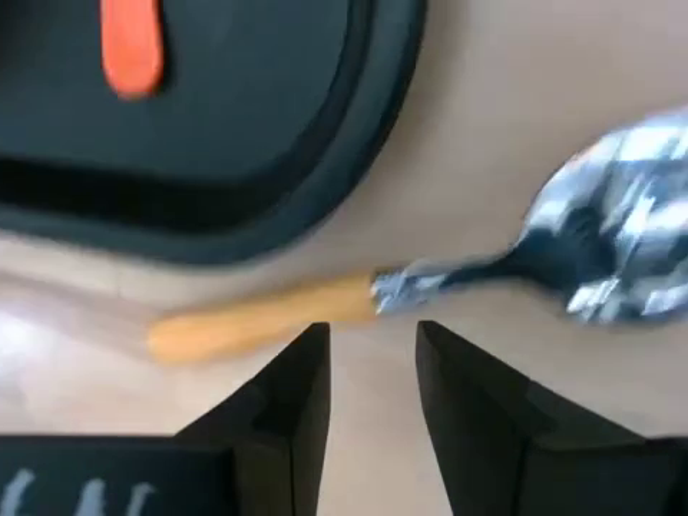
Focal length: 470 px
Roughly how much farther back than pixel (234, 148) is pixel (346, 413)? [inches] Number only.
0.9

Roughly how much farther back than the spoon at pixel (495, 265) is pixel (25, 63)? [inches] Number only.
1.3

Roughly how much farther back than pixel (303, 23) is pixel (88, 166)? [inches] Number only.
1.5

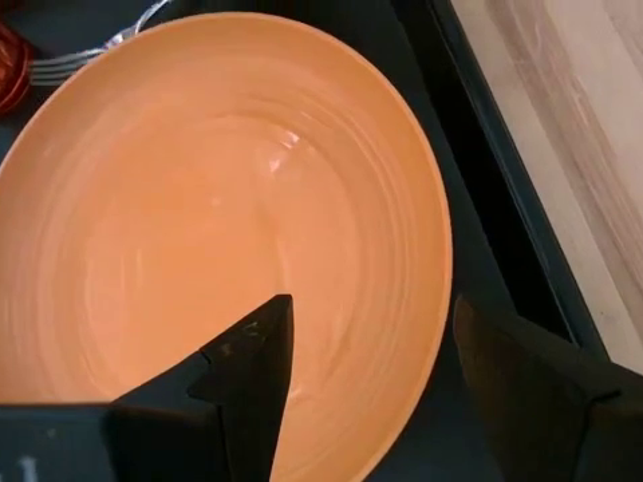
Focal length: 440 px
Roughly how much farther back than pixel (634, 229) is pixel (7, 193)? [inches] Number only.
2.5

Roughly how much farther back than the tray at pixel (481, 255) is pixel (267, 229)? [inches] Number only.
1.1

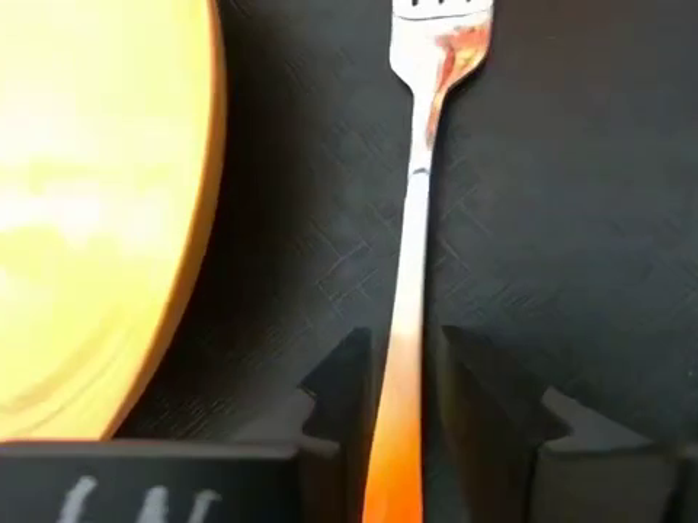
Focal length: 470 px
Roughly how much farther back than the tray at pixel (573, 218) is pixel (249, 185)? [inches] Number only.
1.1

